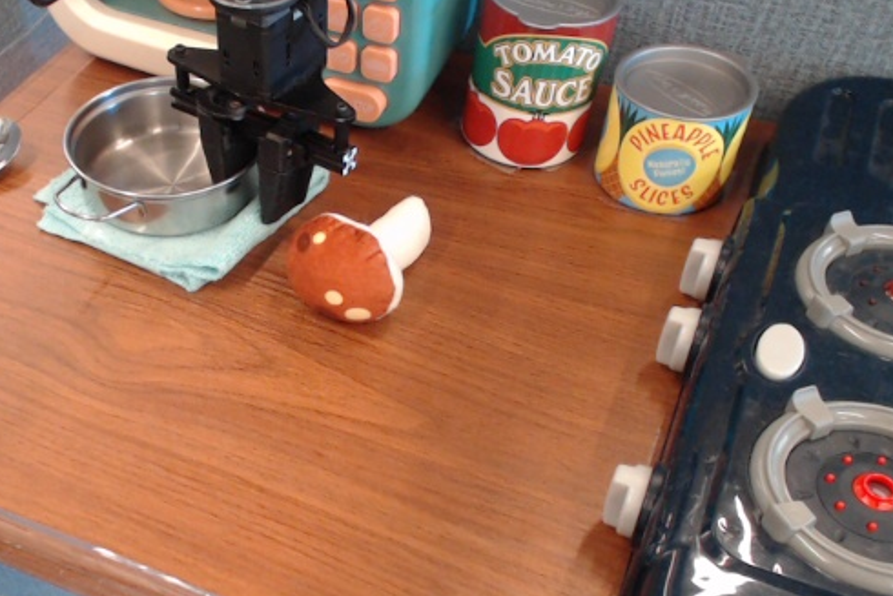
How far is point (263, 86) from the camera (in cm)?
47.9
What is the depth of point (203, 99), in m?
0.509
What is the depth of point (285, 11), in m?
0.466
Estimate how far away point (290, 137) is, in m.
0.486
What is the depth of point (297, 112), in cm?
47.9
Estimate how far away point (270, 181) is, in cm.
50.7
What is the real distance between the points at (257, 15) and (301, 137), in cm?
5.8
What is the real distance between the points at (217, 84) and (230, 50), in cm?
2.2
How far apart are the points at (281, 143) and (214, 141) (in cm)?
4.2
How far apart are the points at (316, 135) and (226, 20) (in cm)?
6.3
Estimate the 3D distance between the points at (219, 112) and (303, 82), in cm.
4.3
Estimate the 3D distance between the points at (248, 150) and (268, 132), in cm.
3.7
